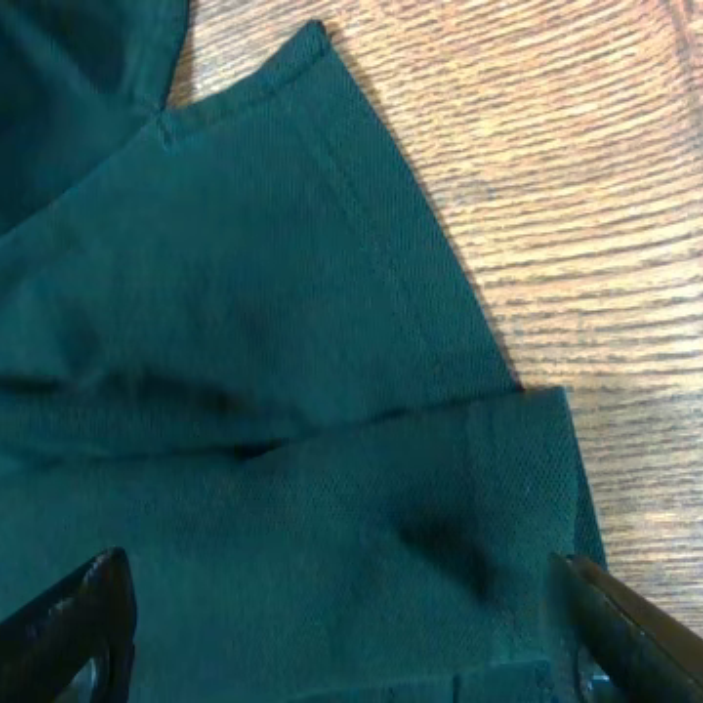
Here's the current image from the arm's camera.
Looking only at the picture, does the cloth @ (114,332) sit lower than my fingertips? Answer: no
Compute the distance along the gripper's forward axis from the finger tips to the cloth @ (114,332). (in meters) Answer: roughly 0.09 m
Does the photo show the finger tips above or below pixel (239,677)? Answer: above
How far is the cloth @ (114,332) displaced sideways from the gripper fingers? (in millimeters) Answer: 65 mm left
